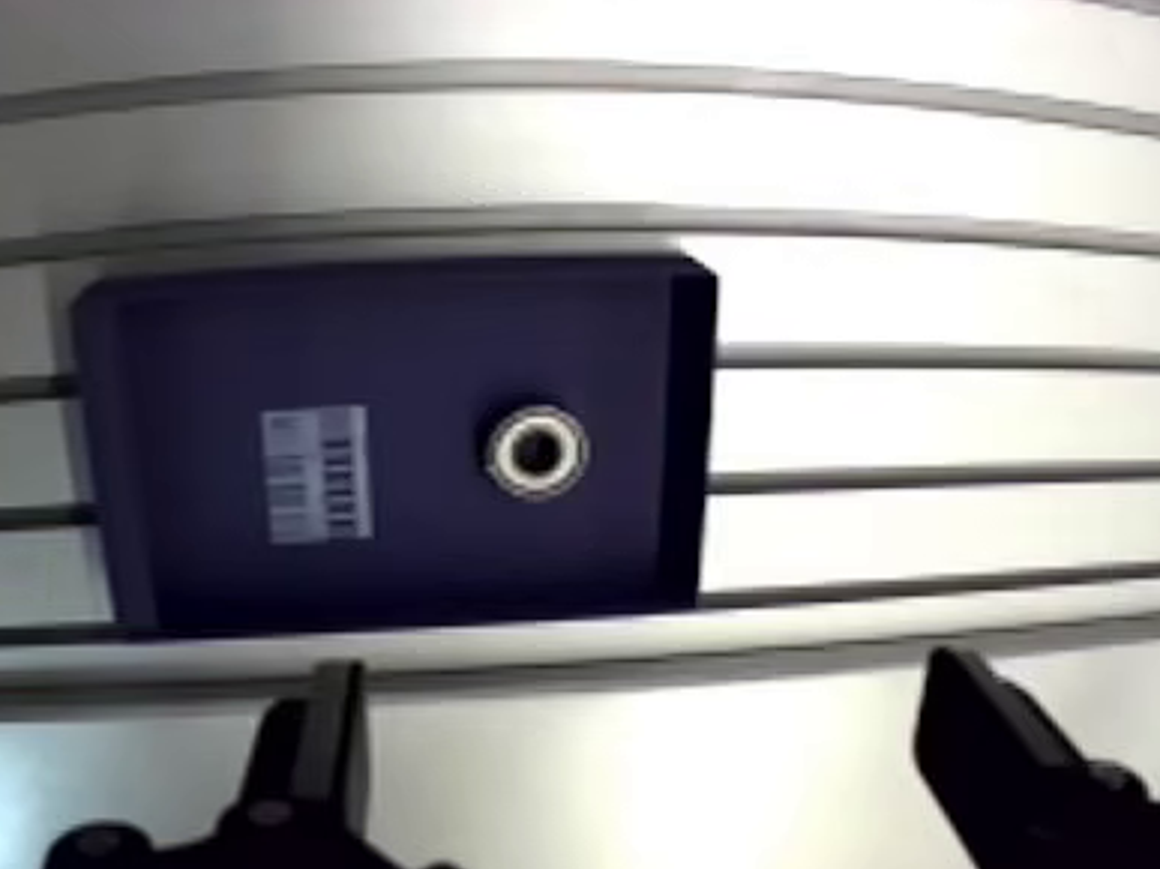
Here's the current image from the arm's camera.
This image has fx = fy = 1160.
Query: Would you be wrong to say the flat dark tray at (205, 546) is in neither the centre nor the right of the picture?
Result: no
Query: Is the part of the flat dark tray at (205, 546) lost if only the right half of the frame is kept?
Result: yes
